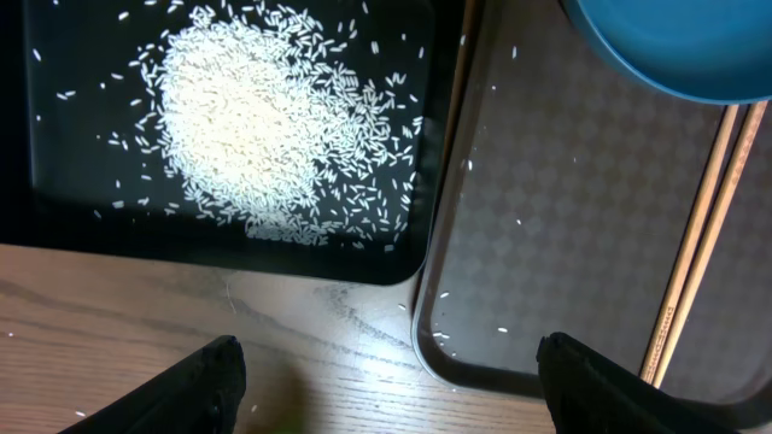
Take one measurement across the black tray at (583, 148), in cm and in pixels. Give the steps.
Real size ≈ 17.4 cm
Edges: (446, 180), (682, 235)
Size in the image = √((682 − 446)² + (235 − 180)²) = 242 px
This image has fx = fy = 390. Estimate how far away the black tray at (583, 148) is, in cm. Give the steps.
Distance from the camera = focal length × real size / size in the image = 390 × 17.4 / 242 = 28.0 cm
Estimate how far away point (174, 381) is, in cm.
7.1
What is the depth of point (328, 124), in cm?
25.1
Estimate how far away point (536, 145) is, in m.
0.258
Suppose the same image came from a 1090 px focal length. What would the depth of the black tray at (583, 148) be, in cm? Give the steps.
Distance from the camera = focal length × real size / size in the image = 1090 × 17.4 / 242 = 78.4 cm
